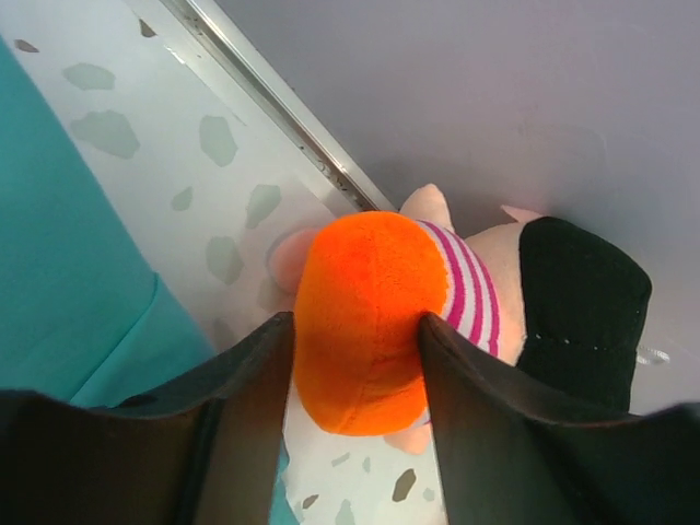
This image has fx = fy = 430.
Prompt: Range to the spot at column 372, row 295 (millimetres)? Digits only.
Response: 136

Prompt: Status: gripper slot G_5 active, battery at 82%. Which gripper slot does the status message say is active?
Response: The active gripper slot is G_5.

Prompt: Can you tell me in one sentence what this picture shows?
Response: Two dark gripper fingers are around a plush toy with an orange end and a pink-and-white striped part, next to another soft item in black, on a pale speckled surface with teal fabric to the left.

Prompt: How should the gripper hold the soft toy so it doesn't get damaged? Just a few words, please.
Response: Gently, without squeezing hard.

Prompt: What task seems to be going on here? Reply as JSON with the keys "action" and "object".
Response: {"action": "grasping", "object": "soft toy"}

